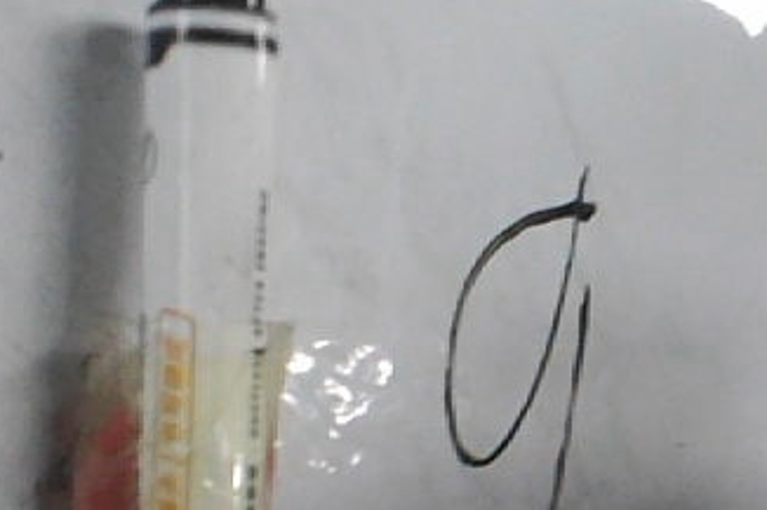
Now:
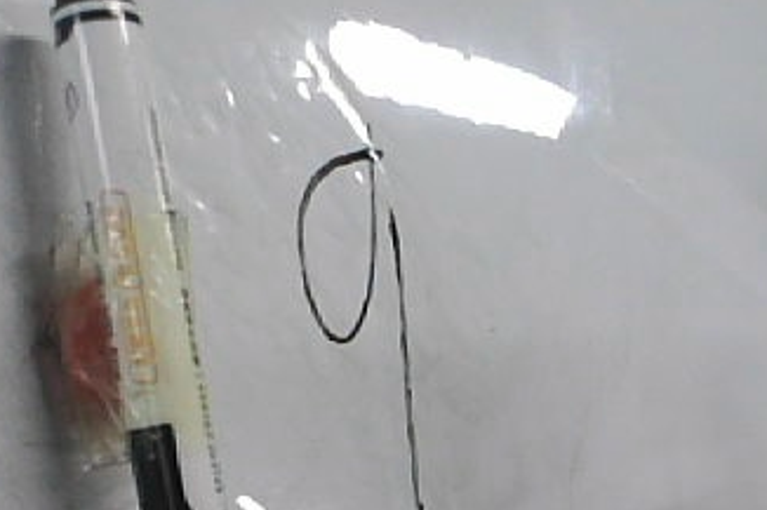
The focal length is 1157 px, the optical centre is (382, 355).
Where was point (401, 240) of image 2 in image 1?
[590, 327]
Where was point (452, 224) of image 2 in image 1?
[663, 304]
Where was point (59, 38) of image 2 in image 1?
[151, 57]
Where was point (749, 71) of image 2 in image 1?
out of view
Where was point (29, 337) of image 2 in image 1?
[35, 469]
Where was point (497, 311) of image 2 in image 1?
[692, 420]
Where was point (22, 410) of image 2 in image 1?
out of view
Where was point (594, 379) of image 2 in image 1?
out of view
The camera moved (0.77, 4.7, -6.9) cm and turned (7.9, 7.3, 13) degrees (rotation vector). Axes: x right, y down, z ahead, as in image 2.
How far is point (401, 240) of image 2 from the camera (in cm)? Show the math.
In image 1: (590, 327)
Lens distortion: small
Corrected for the turn = (590, 327) rotated by (-7.9, -7.3, -13) degrees = (448, 456)
Parallax in y = 456 - 240 = 216 px
Pixels from centre = 456 - 355 = 101 px
Depth = (focal length * move down - pixels from centre * move ahead) / parallax = (1157 * 4.7 - 101 * (-6.9)) / 216 = (5437.9 - (-696.9)) / 216 = 6134.8 / 216 = 28.4 cm
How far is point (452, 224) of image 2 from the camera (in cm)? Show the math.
In image 1: (663, 304)
Lens distortion: small
Corrected for the turn = (663, 304) rotated by (-7.9, -7.3, -13) degrees = (512, 418)
Parallax in y = 418 - 224 = 194 px
Pixels from centre = 418 - 355 = 63 px
Depth = (focal length * move down - pixels from centre * move ahead) / parallax = (1157 * 4.7 - 63 * (-6.9)) / 194 = (5437.9 - (-434.7)) / 194 = 5872.6 / 194 = 30.3 cm
